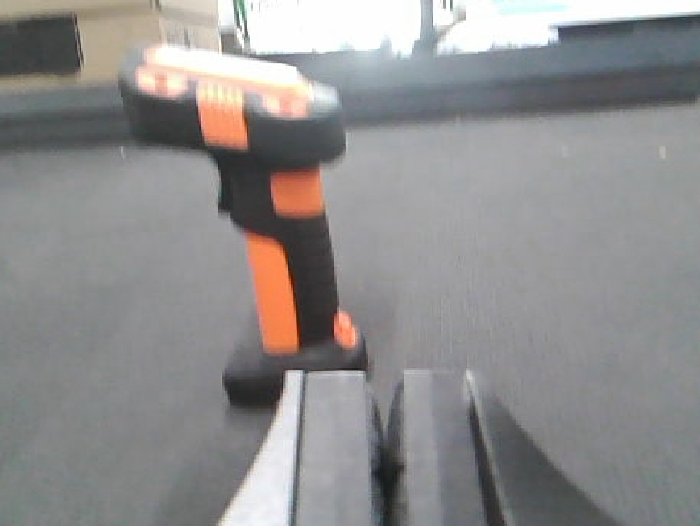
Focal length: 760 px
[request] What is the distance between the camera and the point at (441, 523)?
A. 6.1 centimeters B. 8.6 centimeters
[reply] B.
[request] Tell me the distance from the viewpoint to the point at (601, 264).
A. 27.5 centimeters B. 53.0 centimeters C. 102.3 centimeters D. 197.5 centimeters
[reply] B.
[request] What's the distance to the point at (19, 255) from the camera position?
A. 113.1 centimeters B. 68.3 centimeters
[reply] B.
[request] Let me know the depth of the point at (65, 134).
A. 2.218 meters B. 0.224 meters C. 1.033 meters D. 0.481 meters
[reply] C.
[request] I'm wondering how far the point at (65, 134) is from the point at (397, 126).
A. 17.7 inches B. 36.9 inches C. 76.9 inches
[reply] A.
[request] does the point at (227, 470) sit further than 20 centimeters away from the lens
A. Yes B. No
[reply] A.
